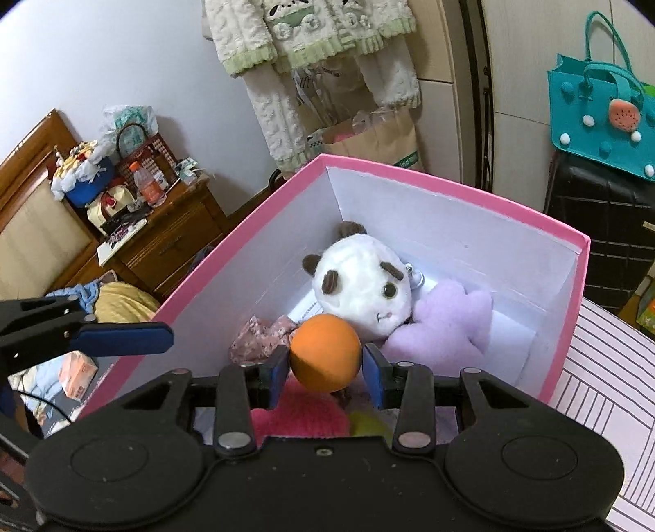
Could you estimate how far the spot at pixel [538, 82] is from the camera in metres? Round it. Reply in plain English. About 0.52 metres.
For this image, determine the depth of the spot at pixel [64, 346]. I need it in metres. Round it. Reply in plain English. About 0.12 metres.
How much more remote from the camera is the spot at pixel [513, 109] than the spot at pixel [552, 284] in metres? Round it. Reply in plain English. Depth difference is 0.48 metres.
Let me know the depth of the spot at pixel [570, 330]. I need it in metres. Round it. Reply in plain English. It's roughly 0.10 metres from the lens.
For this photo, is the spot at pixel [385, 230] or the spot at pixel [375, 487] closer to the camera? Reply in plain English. The nearer one is the spot at pixel [375, 487].
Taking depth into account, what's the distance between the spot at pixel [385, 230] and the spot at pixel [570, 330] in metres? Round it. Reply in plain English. It comes to 0.18 metres.
